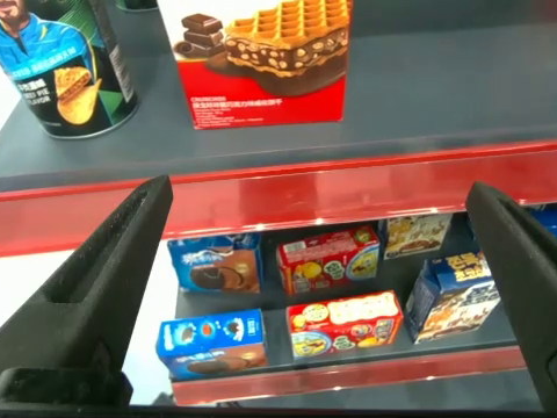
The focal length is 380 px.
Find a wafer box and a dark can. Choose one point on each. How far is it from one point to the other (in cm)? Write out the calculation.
Wafer box: at (261, 58), depth: about 20.6 cm
Dark can: at (63, 70), depth: about 20.7 cm
Offset across the image: about 11.0 cm
Depth offset = 20.7 - 20.6 = 0.1 cm
Total distance = sqrt(offset across the image^2 + depth offset^2) = sqrt(11.0^2 + 0.1^2) = 11.0 cm
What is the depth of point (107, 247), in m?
0.10
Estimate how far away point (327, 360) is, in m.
0.53
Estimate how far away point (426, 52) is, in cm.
29.4
